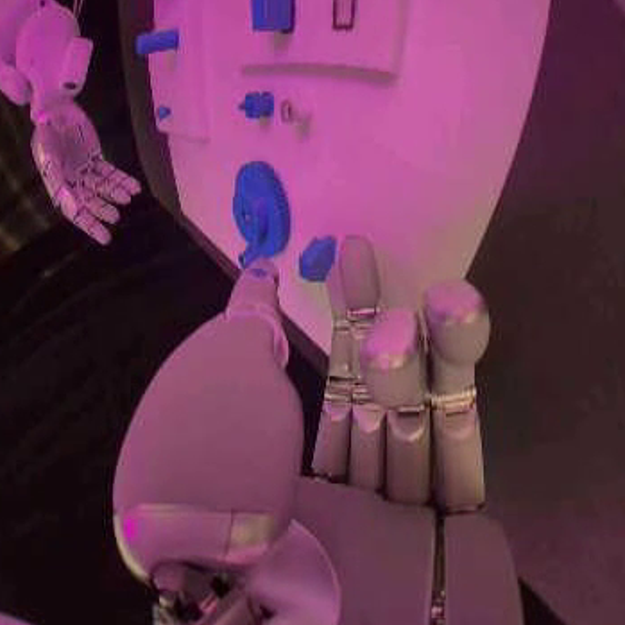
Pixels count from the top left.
Q1. Give an estimate of the distance between the point at x=373, y=110 and the point at x=287, y=135. (Unit: mm) Digits only.
A1. 62

Q2. Give an estimate of the distance between the point at x=500, y=500 and the point at x=298, y=76. (Unit: mm) Digits only.
A2. 259

Q3. Give an estimate of the distance between the point at x=421, y=117 and the point at x=355, y=149. (Unit: mm) Digits only.
A3. 37

Q4. depth of the point at x=185, y=108
(Unit: mm) Digits only.
A4. 198

Q5. What distance is the point at x=287, y=135 from the camera at (mm)? Digits only.
A5. 139

Q6. Next: the point at x=421, y=117 or the point at x=500, y=500, which is closer to the camera?
A6. point at x=421, y=117

Q7. What depth would a depth sensor at the camera report for the point at x=355, y=149 (mm)? Digits only.
A7. 114

